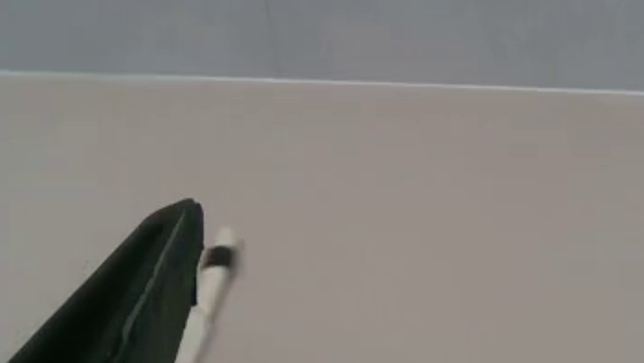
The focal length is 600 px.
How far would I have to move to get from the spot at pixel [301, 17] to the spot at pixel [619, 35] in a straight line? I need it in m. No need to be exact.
roughly 0.38 meters
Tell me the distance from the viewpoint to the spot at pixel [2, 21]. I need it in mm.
roughly 860 millimeters
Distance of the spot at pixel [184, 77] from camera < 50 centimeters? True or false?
false
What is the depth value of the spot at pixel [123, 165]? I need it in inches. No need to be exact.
roughly 25 inches
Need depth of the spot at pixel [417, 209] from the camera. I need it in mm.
roughly 572 millimeters
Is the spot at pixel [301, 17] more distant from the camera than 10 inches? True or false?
true
